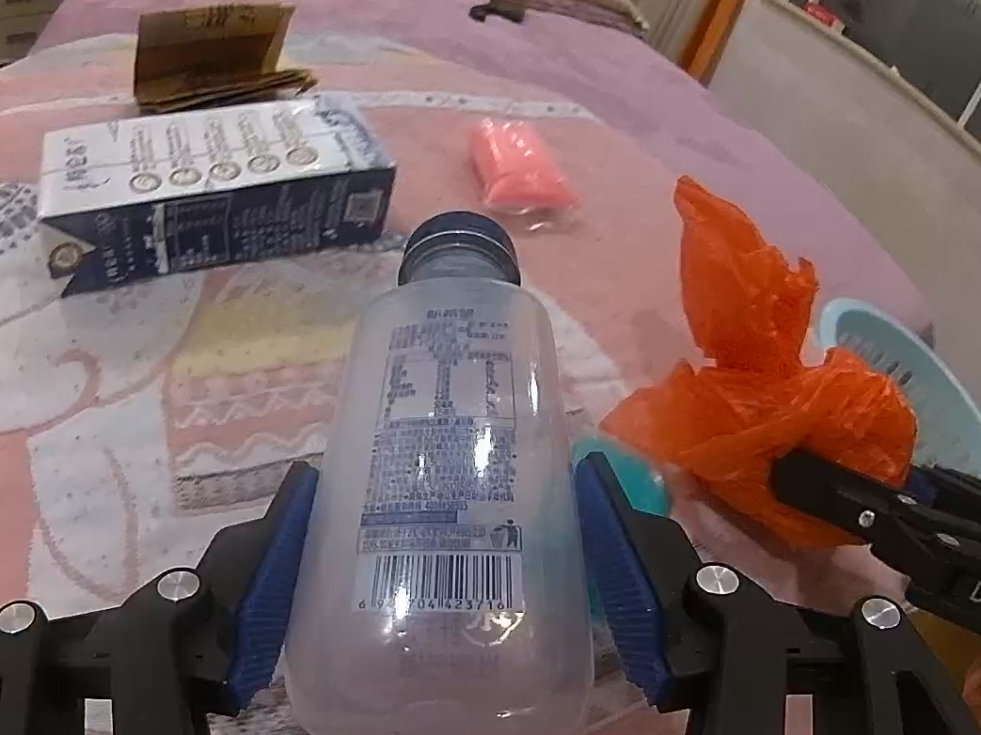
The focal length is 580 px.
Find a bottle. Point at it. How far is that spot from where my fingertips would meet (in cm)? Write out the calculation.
Where the fingertips would meet: pixel (451, 479), depth ≈ 13.1 cm
Bottle: pixel (453, 505), depth ≈ 9.6 cm
Ahead = object depth - fingertip depth = 9.6 - 13.1 = -3.5 cm
Right of the fingertips ≈ 0.0 cm
Down from the fingertips ≈ -0.5 cm
Distance = √(ahead² + right² + down²) = √((-3.5)² + 0.0² + (-0.5)²) = 3.5 cm
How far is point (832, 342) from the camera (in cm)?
32.2
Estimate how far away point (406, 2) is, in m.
1.20
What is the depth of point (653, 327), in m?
0.25
